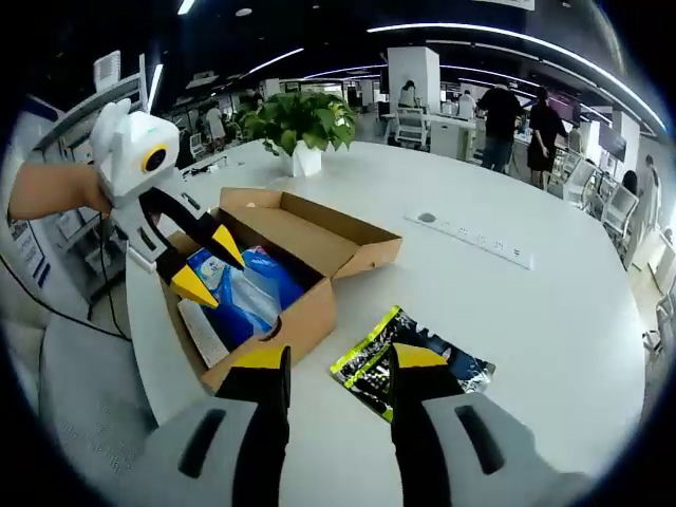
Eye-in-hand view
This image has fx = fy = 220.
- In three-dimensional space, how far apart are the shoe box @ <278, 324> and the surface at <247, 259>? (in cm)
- My estimate is 10.8 cm.
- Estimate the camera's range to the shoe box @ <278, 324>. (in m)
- Close to 0.184 m.
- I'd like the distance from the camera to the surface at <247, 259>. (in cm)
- Looks like 25.6 cm.
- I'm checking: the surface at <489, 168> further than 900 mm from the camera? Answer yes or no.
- yes
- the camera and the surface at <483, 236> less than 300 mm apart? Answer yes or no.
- no
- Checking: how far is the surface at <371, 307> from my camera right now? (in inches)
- 11.3 in.
